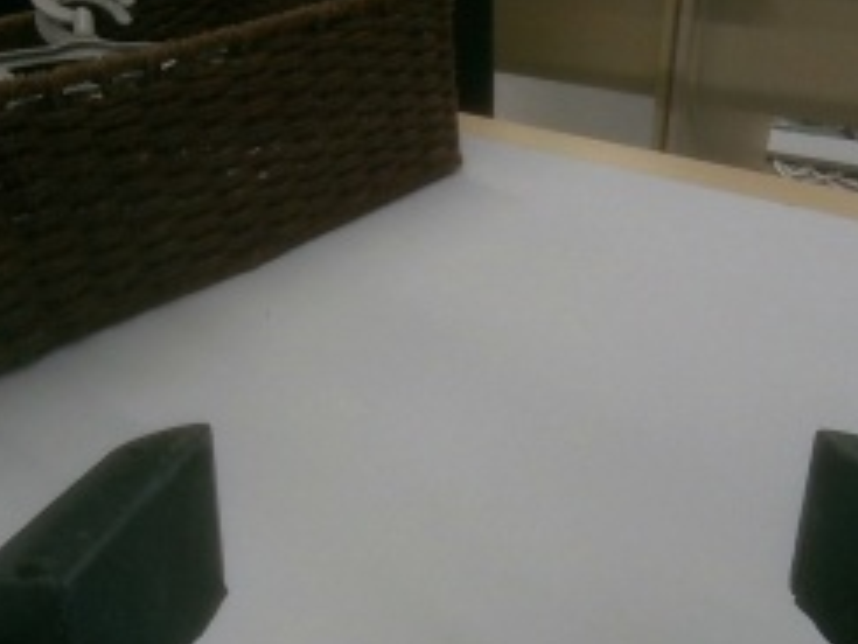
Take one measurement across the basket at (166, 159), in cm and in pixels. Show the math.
Physical size ≈ 11.5 cm
Edge pixels: (62, 68), (166, 298)
Size in pixels = √((166 - 62)² + (298 - 68)²) = 252 px
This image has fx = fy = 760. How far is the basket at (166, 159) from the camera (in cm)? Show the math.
Depth = focal length · physical size / size in pixels = 760 · 11.5 / 252 = 34.7 cm
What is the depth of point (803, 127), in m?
2.211
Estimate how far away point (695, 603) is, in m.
0.226
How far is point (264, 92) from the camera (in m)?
0.403
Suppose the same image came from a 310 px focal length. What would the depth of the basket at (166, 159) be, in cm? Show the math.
Depth = focal length · physical size / size in pixels = 310 · 11.5 / 252 = 14.1 cm
